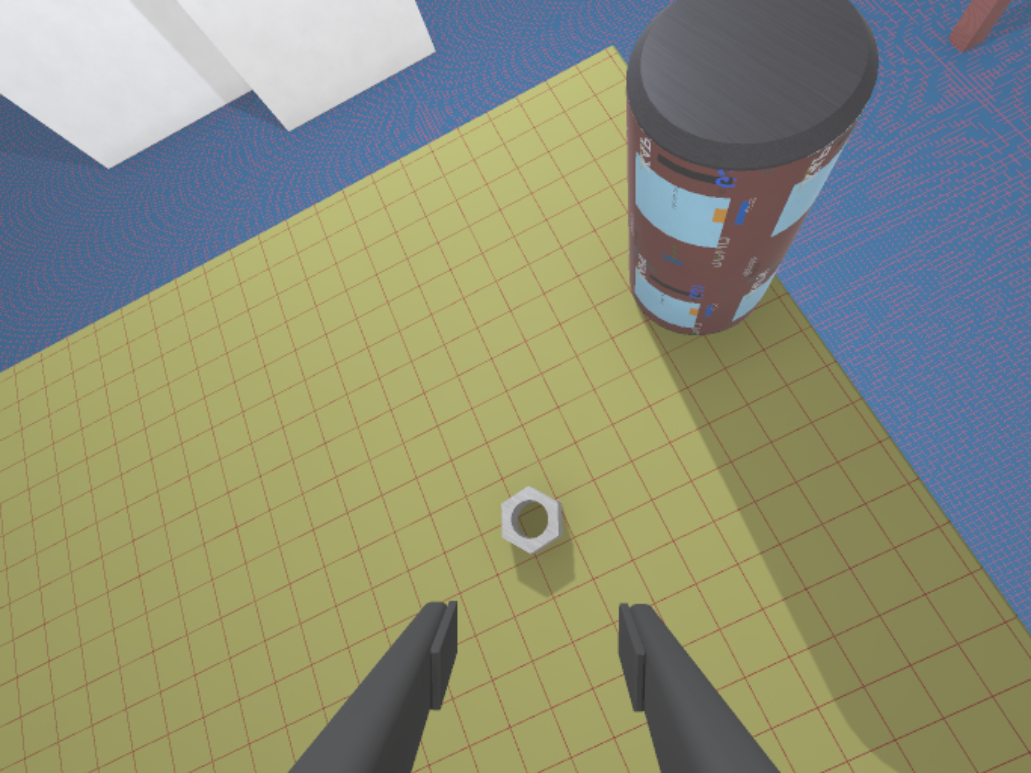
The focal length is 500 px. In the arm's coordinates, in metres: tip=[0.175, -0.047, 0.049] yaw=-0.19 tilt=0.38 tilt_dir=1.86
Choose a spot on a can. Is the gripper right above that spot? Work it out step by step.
Can: pixel (734, 145)
Where the gripper would land: (580, 585)
Offset right in the image ≈ 0.053 m
Offset up in the image ≈ 0.120 m
Image right, in the arm's axes = (cos(yaw), sin(yaw)) = (cos(-0.19), sin(-0.19)) = (0.982, -0.189)
Image up, in the arm's axes = (-sin(yaw), cos(yaw)) = (0.189, 0.982)
Move = offset right × image right + offset up × image up = 0.053 × (0.982, -0.189) + 0.120 × (0.189, 0.982) = (0.075, 0.108) m
New position = tip + move = (0.175, -0.047) + (0.075, 0.108) = (0.250, 0.061) m
Distance to move = √(0.075² + 0.108²) = 0.131 m
Lined up (within 0.02 m)? 0.131 ≥ 0.02, so no
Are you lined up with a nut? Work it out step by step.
Nut: pixel (512, 520)
Where the gripper would land: (580, 585)
Offset right in the image ≈ -0.030 m
Offset up in the image ≈ 0.029 m
Image right, in the arm's axes = (cos(yaw), sin(yaw)) = (cos(-0.19), sin(-0.19)) = (0.982, -0.189)
Image up, in the arm's axes = (-sin(yaw), cos(yaw)) = (0.189, 0.982)
Move = offset right × image right + offset up × image up = -0.030 × (0.982, -0.189) + 0.029 × (0.189, 0.982) = (-0.024, 0.034) m
New position = tip + move = (0.175, -0.047) + (-0.024, 0.034) = (0.151, -0.013) m
Distance to move = √((-0.024)² + 0.034²) = 0.042 m
Lined up (within 0.02 m)? 0.042 ≥ 0.02, so no
